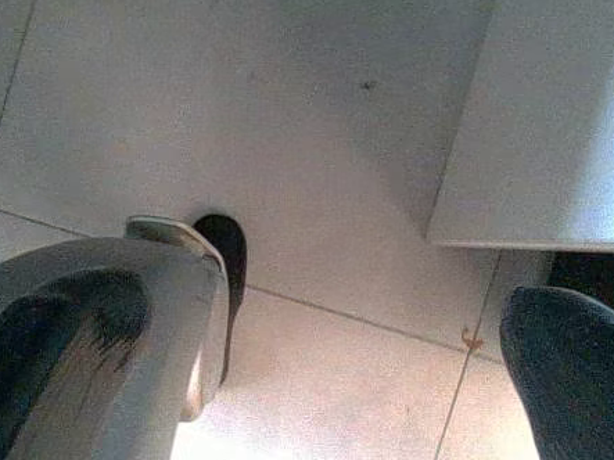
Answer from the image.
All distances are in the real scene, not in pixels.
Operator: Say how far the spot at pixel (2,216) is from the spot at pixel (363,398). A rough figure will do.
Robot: 43 cm
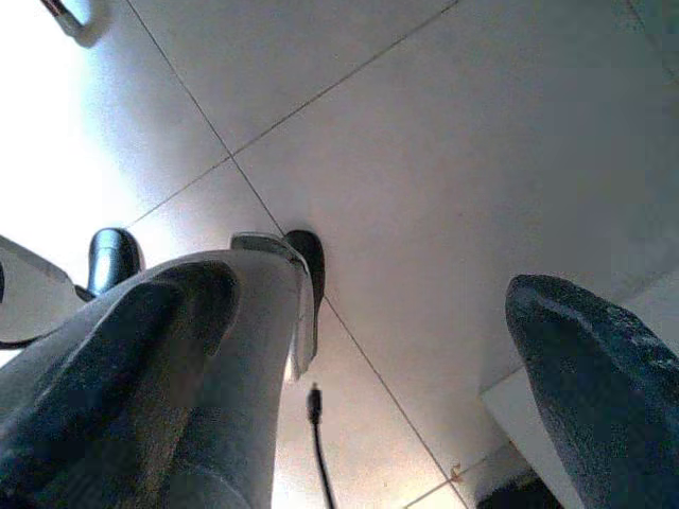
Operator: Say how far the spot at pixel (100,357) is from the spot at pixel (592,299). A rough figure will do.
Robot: 8 cm
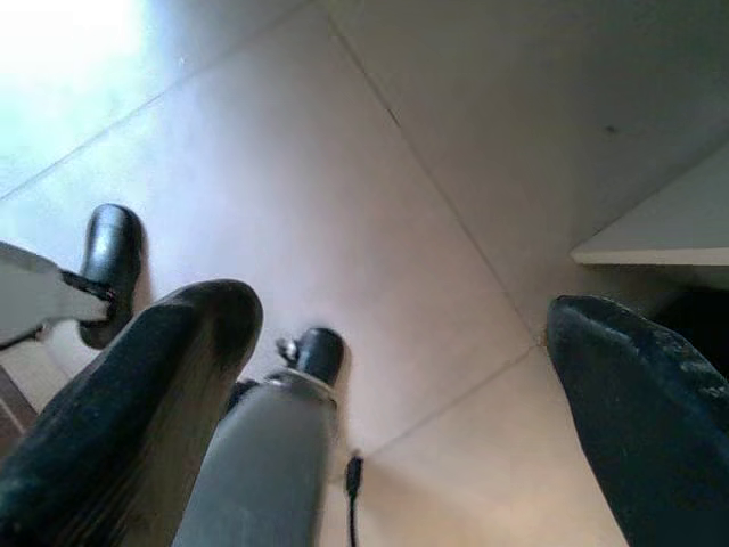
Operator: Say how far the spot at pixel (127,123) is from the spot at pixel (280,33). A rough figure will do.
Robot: 24 cm
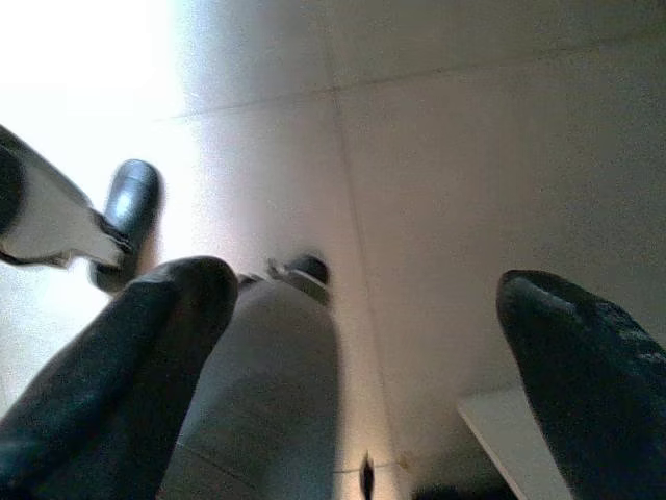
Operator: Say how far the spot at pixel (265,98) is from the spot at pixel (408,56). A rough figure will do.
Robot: 21 cm
